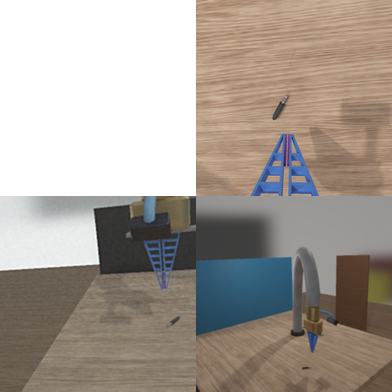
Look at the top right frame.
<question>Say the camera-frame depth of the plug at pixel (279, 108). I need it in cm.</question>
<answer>21.2 centimetres</answer>
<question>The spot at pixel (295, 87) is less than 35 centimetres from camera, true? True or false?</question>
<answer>true</answer>
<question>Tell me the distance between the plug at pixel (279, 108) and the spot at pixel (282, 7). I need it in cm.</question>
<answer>11.7 centimetres</answer>
